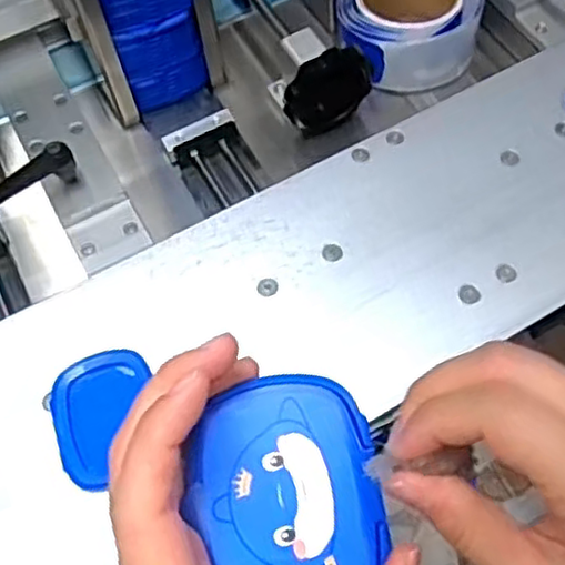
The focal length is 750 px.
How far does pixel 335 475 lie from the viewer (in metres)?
0.253

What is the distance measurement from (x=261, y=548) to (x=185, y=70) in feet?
1.467

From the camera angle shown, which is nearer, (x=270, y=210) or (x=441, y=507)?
(x=441, y=507)

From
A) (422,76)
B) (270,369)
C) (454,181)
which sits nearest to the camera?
(270,369)

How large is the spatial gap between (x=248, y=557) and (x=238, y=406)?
0.158ft

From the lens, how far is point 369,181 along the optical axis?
529mm

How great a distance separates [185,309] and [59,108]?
0.202 m

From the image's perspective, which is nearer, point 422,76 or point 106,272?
point 106,272

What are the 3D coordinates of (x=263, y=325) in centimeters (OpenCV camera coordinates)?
(-1.2, 2.7, 48.7)

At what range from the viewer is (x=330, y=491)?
0.824ft

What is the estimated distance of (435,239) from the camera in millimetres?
506

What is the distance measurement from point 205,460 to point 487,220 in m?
0.321

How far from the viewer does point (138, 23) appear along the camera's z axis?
1.775 feet

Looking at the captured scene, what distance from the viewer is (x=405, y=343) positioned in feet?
1.551

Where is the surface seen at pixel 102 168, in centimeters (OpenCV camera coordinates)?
(-13.0, -8.3, 54.6)

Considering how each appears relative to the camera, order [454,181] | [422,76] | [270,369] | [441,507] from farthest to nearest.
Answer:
1. [422,76]
2. [454,181]
3. [270,369]
4. [441,507]

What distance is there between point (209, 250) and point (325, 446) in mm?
274

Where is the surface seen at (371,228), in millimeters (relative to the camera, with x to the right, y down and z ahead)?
(61, -38, 513)

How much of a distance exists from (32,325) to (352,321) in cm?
20.5

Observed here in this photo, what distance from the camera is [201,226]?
0.522 meters

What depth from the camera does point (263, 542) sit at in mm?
249

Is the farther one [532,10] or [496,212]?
[532,10]

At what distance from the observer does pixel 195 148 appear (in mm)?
592
